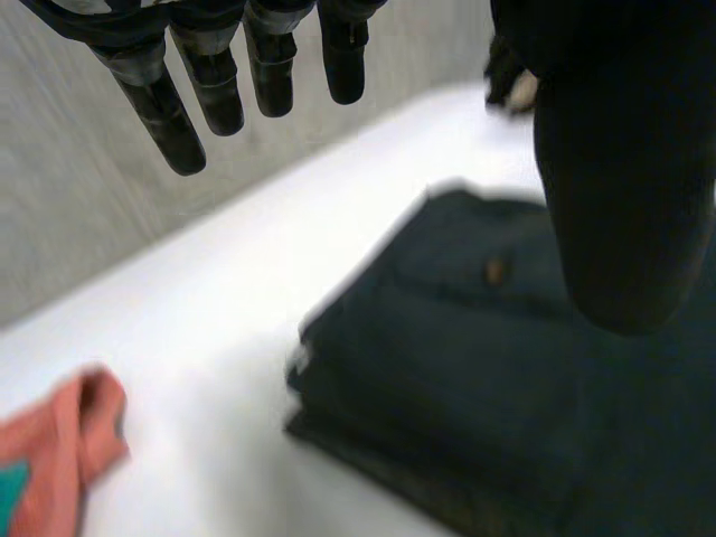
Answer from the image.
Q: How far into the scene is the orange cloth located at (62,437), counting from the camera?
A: It's roughly 27.4 centimeters from the lens.
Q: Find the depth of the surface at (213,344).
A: Approximately 36.5 centimeters.
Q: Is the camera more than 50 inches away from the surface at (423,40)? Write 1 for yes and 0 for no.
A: 0
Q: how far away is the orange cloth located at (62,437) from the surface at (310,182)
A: I get 46.5 centimeters.
